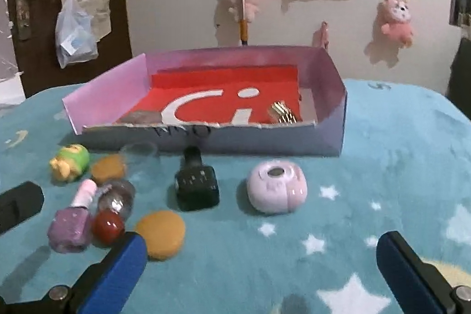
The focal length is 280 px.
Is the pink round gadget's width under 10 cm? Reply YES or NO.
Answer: YES
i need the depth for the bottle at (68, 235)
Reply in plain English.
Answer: The camera is 16.7 cm from the bottle at (68, 235).
